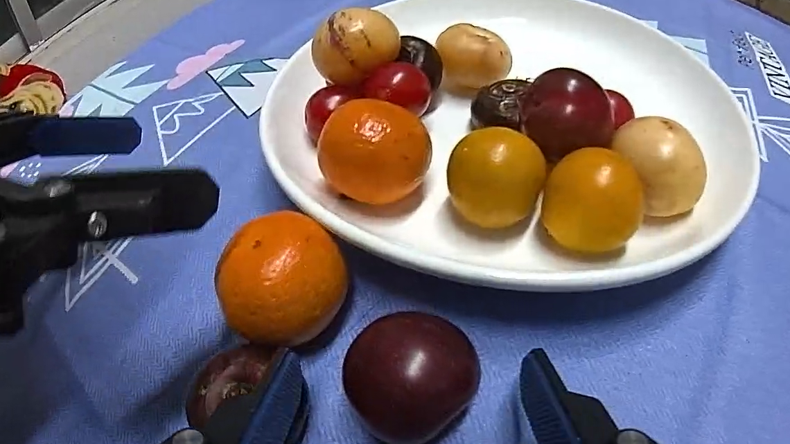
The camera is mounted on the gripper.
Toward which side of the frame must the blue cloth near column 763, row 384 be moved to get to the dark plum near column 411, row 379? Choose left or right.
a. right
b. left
b.
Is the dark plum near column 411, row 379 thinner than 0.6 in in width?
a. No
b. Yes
a.
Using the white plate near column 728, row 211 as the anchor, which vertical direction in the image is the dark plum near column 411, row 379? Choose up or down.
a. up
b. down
b.
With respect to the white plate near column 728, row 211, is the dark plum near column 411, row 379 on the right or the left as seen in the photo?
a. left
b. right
a.
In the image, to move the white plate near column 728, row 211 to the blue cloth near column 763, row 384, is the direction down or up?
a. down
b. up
a.
